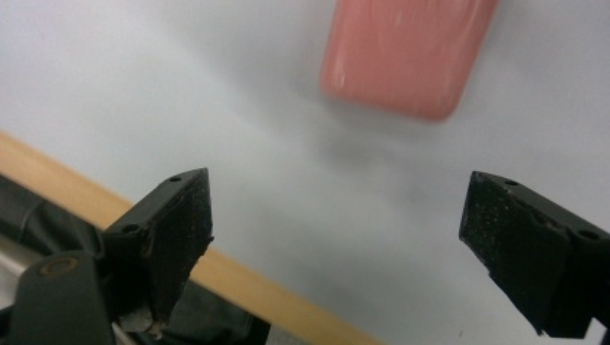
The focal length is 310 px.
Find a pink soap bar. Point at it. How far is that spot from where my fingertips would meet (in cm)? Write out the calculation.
Where the fingertips would meet: at (329, 190), depth: about 11.2 cm
Pink soap bar: at (403, 46), depth: about 10.6 cm
Forward = object depth - fingertip depth = 10.6 - 11.2 = -0.6 cm
Right of the fingertips: about 2.5 cm
Down from the fingertips: about -4.9 cm
Total distance = sqrt(forward^2 + right^2 + down^2) = sqrt((-0.6)^2 + 2.5^2 + (-4.9)^2) = 5.5 cm
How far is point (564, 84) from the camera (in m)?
0.132
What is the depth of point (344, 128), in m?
0.148
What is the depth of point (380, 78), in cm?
11.1
